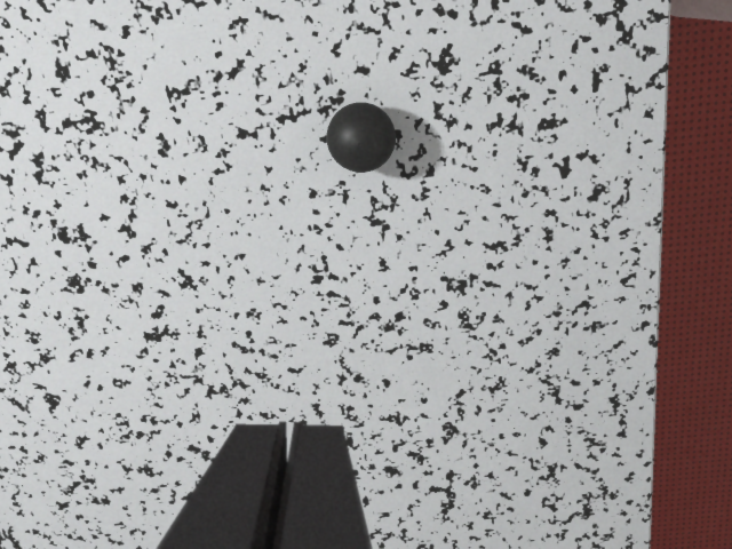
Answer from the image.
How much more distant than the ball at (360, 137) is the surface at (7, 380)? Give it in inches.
around 4 inches
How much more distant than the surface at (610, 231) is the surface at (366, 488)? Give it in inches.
around 3 inches
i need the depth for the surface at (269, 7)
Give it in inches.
around 16 inches
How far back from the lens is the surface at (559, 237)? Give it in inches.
around 18 inches
